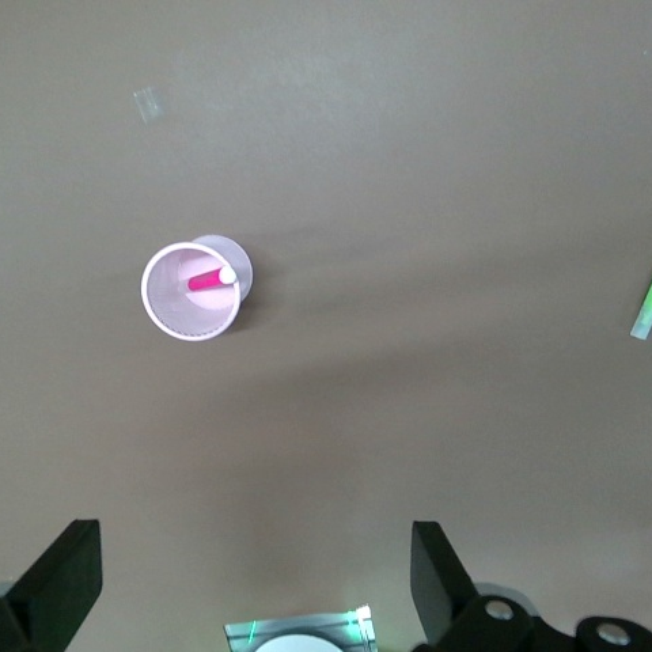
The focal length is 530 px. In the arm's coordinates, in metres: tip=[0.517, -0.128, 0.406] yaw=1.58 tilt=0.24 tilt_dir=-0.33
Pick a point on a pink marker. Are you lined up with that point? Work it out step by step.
Pink marker: at (223, 277)
Going straight down, the gripper lands at: (313, 270)
Gap right in the image: about -0.072 m
Gap up in the image: about 0.015 m
Image right, in the arm's axes = (cos(yaw), sin(yaw)) = (cos(1.58), sin(1.58)) = (-0.009, 1.000)
Image up, in the arm's axes = (-sin(yaw), cos(yaw)) = (-1.000, -0.009)
Move = gap right * image right + gap up * image up = -0.072 * (-0.009, 1.000) + 0.015 * (-1.000, -0.009) = (-0.014, -0.072) m
Goal = tip + move = (0.517, -0.128) + (-0.014, -0.072) = (0.503, -0.200) m
Length of the move = sqrt((-0.014)^2 + (-0.072)^2) = 0.073 m
Lined up (within 0.02 m)? 0.073 >= 0.02, so no
